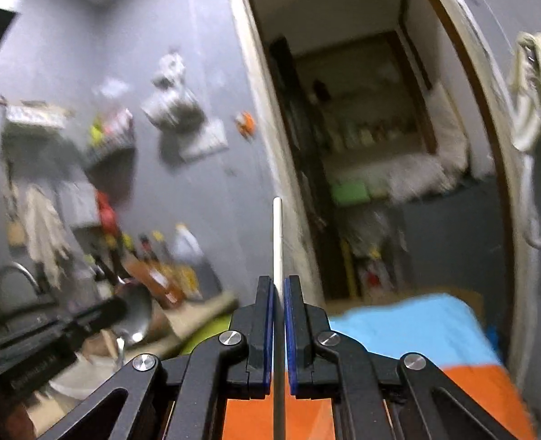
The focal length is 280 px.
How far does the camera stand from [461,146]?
1198 mm

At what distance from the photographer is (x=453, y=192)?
95.8cm

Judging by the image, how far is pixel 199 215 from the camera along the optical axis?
88.9 centimetres

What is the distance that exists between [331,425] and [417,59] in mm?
2046

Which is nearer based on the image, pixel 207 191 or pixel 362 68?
pixel 207 191

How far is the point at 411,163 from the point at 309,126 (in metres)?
0.652

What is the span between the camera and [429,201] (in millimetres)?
993

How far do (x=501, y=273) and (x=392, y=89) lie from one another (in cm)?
149.6

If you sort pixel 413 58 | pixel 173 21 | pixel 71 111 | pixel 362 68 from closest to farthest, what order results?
pixel 71 111, pixel 173 21, pixel 413 58, pixel 362 68

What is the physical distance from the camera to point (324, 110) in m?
1.950

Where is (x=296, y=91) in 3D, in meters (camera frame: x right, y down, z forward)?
(0.156, -0.773, 1.542)

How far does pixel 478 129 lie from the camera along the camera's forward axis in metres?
0.978

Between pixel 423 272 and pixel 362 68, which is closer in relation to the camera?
pixel 423 272

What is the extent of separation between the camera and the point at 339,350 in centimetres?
7.3

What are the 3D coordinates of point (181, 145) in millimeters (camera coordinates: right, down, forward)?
(-301, -248, 881)

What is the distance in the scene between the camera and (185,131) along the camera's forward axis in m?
0.869

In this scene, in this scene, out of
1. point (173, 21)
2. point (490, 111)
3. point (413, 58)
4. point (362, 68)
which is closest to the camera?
point (490, 111)

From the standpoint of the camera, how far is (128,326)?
0.181 meters

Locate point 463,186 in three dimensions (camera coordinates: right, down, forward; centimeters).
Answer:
(81.2, -13.7, 96.0)

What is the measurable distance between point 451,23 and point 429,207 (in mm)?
708

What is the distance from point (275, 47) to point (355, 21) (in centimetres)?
74.8

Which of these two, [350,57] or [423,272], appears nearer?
[423,272]

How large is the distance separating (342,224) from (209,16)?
62.82 inches
